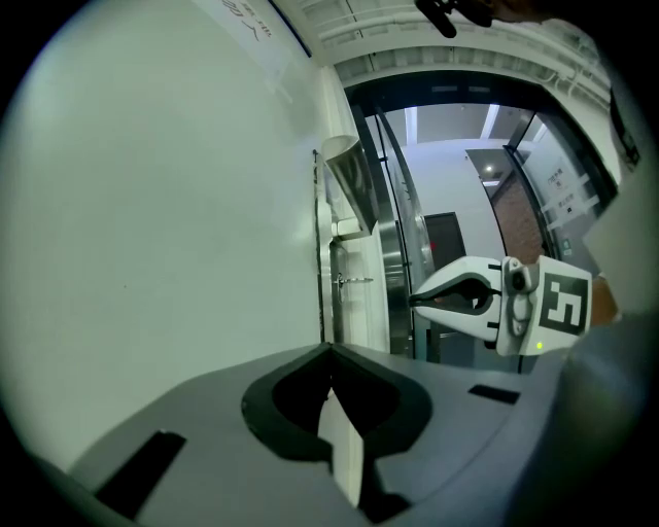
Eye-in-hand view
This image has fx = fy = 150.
The spot at [430, 278] is at a depth of 16.0 cm.
The spot at [265, 219] is at a depth of 10.9 cm.
The spot at [305, 182] is at a depth of 17.1 cm.
